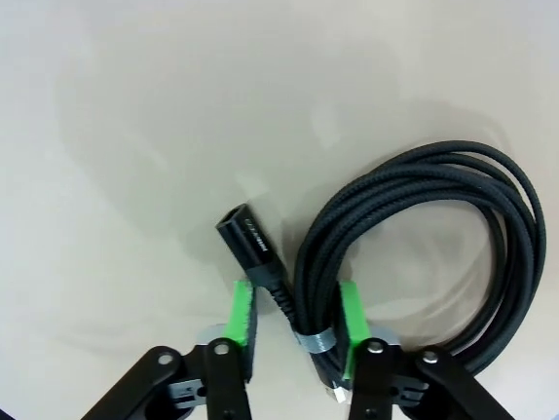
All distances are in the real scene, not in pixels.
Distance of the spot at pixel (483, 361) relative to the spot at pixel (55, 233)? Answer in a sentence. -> A straight line from the spot at pixel (55, 233) to the spot at pixel (483, 361) would be 0.225 m long.
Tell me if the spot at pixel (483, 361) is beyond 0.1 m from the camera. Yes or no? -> Yes
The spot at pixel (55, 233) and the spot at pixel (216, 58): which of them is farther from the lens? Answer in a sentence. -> From the camera's viewpoint, the farther of the spot at pixel (55, 233) and the spot at pixel (216, 58) is the spot at pixel (55, 233).
